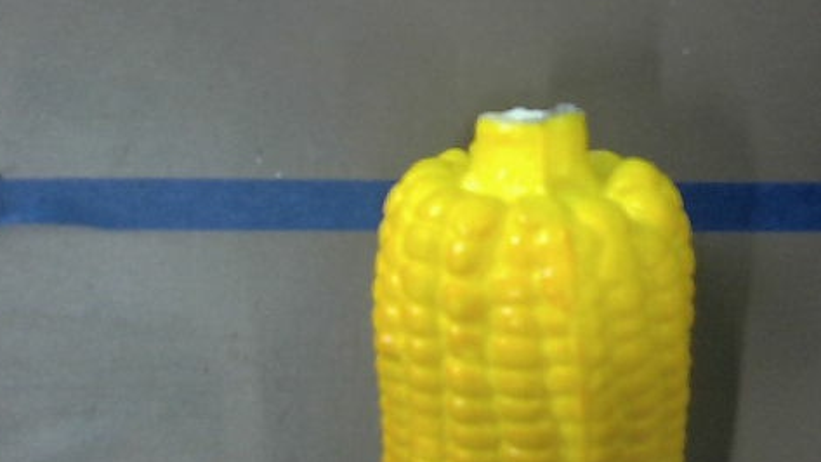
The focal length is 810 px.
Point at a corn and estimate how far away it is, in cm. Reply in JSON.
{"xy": [533, 271], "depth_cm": 10.9}
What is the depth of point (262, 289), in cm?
15.6
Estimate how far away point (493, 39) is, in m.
0.14
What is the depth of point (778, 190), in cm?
15.4
